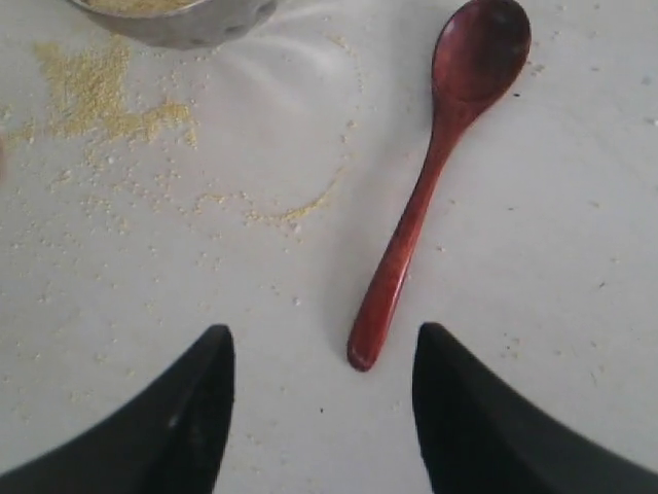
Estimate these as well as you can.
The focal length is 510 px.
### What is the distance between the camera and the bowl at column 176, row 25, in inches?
9

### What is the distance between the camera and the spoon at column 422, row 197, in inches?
9

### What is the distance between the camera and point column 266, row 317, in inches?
10

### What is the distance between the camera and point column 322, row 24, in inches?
11

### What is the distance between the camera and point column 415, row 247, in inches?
9

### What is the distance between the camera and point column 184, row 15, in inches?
8

